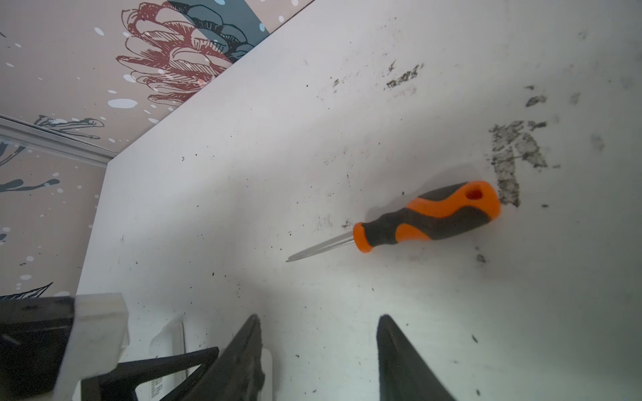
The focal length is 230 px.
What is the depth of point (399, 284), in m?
0.145
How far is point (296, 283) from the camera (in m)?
0.189
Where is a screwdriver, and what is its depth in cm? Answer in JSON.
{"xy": [453, 209], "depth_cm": 11.9}
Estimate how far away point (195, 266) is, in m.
0.277
